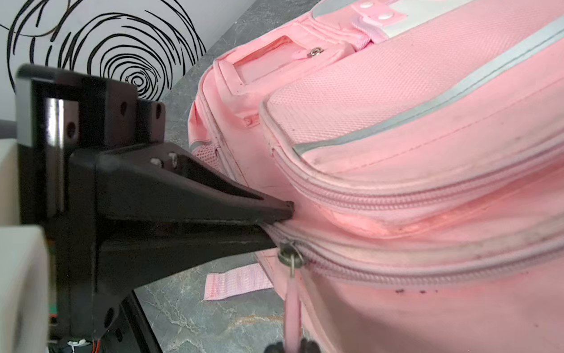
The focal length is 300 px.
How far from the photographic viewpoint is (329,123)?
0.167 meters

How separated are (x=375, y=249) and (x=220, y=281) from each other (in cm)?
23.5

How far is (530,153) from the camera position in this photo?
0.102 metres

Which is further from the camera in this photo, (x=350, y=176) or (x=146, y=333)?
(x=146, y=333)

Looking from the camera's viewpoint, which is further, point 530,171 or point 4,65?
point 4,65

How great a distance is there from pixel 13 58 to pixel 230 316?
18.91 inches

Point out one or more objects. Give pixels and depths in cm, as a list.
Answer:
- slider (290, 254): 13.6 cm

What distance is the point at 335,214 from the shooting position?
13.4 cm

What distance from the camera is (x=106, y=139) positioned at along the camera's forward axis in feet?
0.420

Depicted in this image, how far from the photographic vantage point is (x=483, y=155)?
10.8cm

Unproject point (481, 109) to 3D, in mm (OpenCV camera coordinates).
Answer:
(87, -27, 129)

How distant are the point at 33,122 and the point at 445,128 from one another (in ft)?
0.512

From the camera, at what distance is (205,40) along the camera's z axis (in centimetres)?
62.0

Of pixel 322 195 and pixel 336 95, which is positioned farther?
pixel 336 95

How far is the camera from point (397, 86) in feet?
0.596

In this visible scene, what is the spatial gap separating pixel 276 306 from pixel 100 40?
19.57 inches

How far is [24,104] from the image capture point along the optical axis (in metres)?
0.101

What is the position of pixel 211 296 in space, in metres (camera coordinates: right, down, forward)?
(-0.074, 0.119, 0.313)
